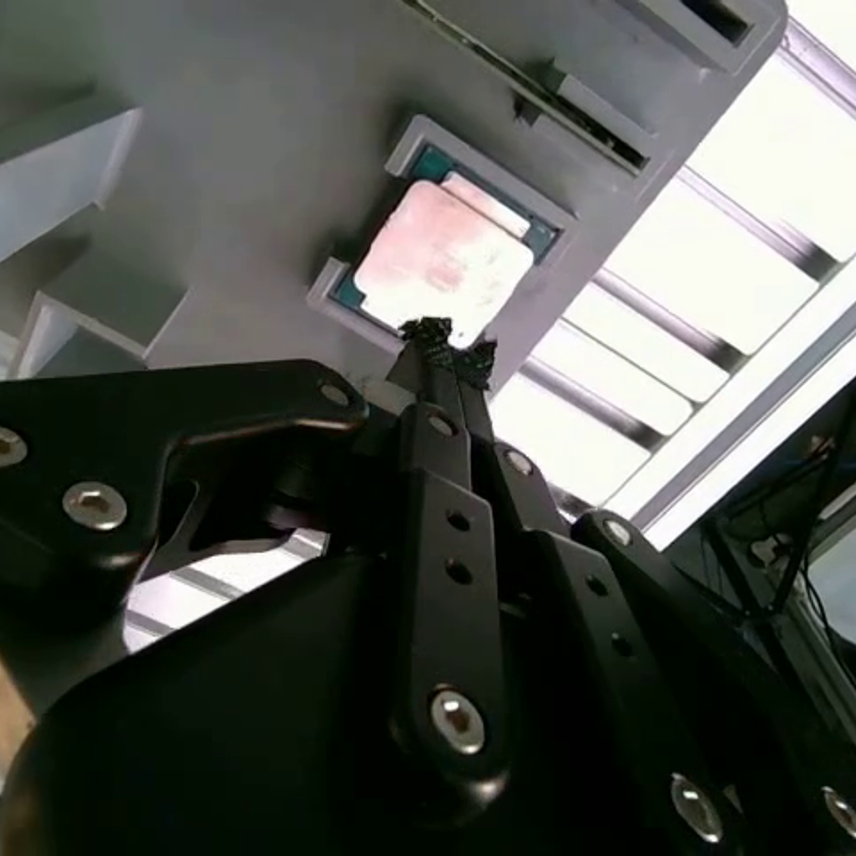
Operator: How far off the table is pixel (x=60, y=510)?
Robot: Its height is 16.5 cm.
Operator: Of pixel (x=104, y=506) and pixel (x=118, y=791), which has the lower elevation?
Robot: It's pixel (x=104, y=506).
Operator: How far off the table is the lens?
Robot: The camera is at 21.9 cm.
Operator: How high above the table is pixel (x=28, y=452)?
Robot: Its height is 15.8 cm.
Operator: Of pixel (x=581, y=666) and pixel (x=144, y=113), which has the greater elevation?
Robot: Pixel (x=581, y=666) is higher.
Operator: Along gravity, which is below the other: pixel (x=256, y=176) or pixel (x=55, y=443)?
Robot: It's pixel (x=256, y=176).
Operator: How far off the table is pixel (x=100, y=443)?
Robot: It's 15.2 cm up.
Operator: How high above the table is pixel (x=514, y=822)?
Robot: It's 18.5 cm up.
